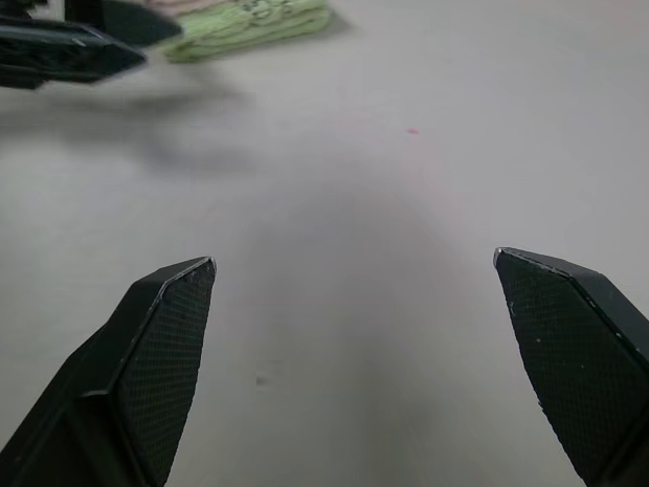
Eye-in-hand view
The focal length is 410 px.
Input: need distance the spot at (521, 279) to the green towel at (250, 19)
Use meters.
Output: 0.357
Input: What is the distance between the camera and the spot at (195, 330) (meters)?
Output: 0.089
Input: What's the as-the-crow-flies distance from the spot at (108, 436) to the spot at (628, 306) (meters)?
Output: 0.084
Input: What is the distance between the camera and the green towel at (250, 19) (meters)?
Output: 0.363
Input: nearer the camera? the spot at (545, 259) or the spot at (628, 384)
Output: spot at (628, 384)
